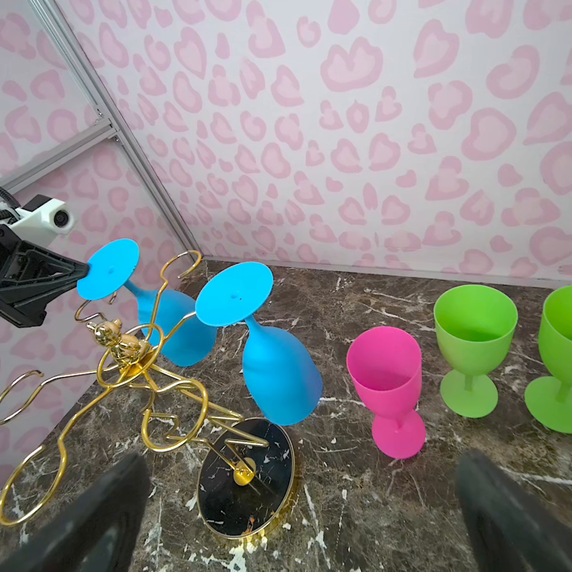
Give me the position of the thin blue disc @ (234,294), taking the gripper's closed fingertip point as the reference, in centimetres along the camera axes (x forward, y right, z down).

(20.1, -5.9, -4.4)

